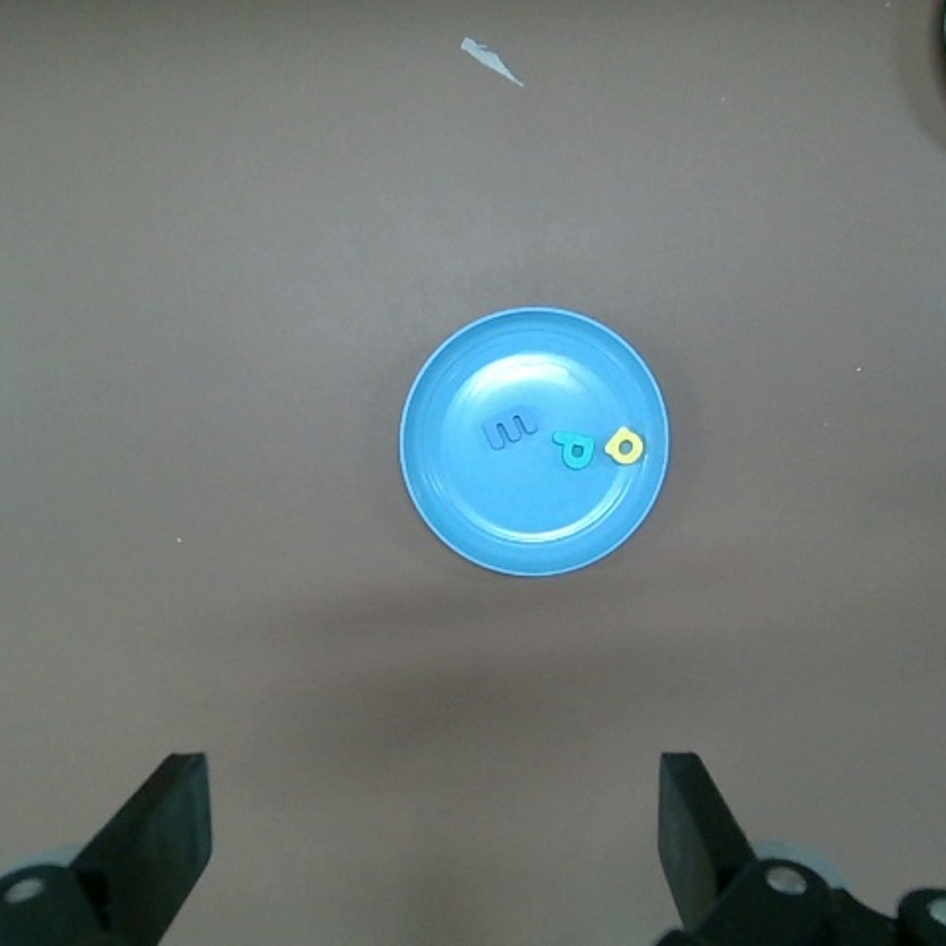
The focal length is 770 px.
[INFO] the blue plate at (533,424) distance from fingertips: 42.8 cm.
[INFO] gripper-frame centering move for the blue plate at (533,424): 4.6 cm to the right, 6.9 cm up.
